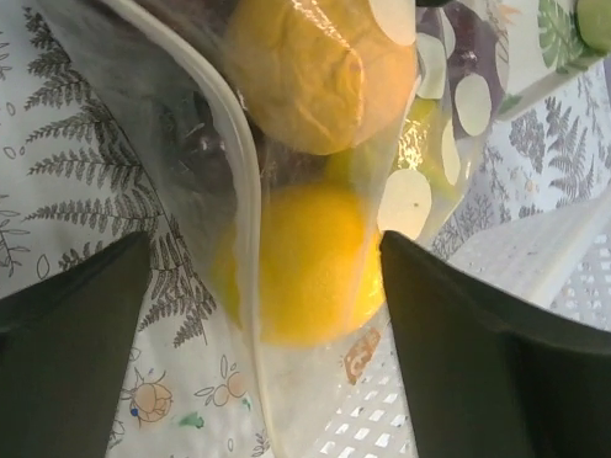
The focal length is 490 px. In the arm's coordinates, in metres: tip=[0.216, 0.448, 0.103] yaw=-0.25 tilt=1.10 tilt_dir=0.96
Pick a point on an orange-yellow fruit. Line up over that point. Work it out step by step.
Orange-yellow fruit: at (314, 69)
Where the gripper would land: (157, 239)
Error right in the picture ≈ 0.003 m
Error up in the picture ≈ 0.049 m
Picture right, in the arm's axes = (cos(yaw), sin(yaw)) = (cos(-0.25), sin(-0.25)) = (0.969, -0.247)
Picture up, in the arm's axes = (-sin(yaw), cos(yaw)) = (0.247, 0.969)
Move = error right × picture right + error up × picture up = 0.003 × (0.969, -0.247) + 0.049 × (0.247, 0.969) = (0.015, 0.047) m
New position = tip + move = (0.216, 0.448) + (0.015, 0.047) = (0.231, 0.495) m
Length of the move = √(0.015² + 0.047²) = 0.049 m
Lined up already (within 0.02 m)? 0.049 ≥ 0.02, so no
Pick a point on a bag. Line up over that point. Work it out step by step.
Bag: at (307, 153)
Where the gripper would land: (157, 239)
Error right in the picture ≈ 0.011 m
Error up in the picture ≈ 0.027 m
Picture right, in the arm's axes = (cos(yaw), sin(yaw)) = (cos(-0.25), sin(-0.25)) = (0.969, -0.247)
Picture up, in the arm's axes = (-sin(yaw), cos(yaw)) = (0.247, 0.969)
Move = error right × picture right + error up × picture up = 0.011 × (0.969, -0.247) + 0.027 × (0.247, 0.969) = (0.017, 0.023) m
New position = tip + move = (0.216, 0.448) + (0.017, 0.023) = (0.233, 0.471) m
Length of the move = √(0.017² + 0.023²) = 0.029 m
Lined up already (within 0.02 m)? 0.029 ≥ 0.02, so no
